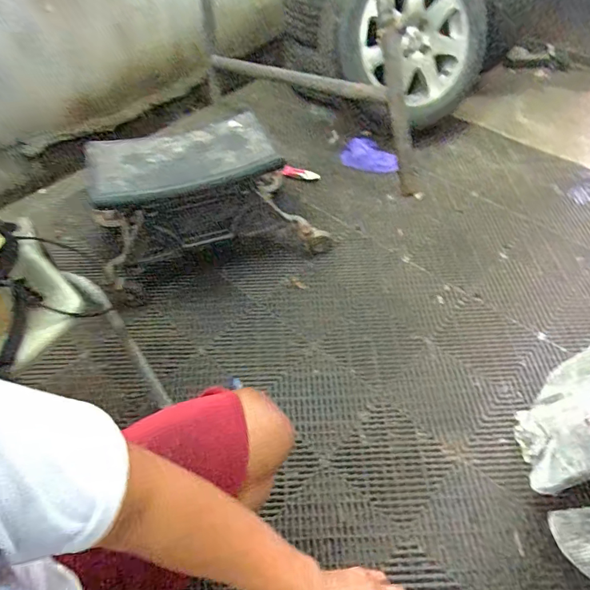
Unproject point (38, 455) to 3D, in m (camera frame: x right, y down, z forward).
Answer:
(-0.173, 0.109, 0.294)

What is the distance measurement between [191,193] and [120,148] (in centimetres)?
23.8

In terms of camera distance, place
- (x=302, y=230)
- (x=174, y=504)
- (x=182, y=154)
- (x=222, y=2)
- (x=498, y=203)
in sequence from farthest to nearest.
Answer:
(x=222, y=2) > (x=498, y=203) > (x=302, y=230) > (x=182, y=154) > (x=174, y=504)

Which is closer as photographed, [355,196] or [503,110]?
[355,196]

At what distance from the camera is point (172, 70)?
1.920 m

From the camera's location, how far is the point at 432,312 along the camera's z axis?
1.154 meters

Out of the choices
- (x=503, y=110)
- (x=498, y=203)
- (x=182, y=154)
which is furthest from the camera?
(x=503, y=110)

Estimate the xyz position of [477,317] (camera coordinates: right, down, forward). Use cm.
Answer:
(47.3, 5.9, 113.2)

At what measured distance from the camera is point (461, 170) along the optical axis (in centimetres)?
149.7

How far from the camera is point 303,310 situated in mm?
1154

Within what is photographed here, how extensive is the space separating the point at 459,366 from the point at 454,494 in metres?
0.299

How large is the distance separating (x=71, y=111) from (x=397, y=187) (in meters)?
1.250

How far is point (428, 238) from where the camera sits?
1.288 metres

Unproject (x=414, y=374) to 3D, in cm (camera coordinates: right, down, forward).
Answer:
(28.1, 18.6, 102.6)

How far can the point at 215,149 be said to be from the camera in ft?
3.510

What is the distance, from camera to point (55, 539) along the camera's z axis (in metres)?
0.311

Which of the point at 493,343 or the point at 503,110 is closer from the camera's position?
the point at 493,343

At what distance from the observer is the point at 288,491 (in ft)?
2.868

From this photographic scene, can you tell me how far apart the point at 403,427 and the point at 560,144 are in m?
1.375

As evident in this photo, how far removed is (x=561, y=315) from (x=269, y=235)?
788 millimetres

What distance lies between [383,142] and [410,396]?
921 millimetres

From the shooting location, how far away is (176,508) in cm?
38.5
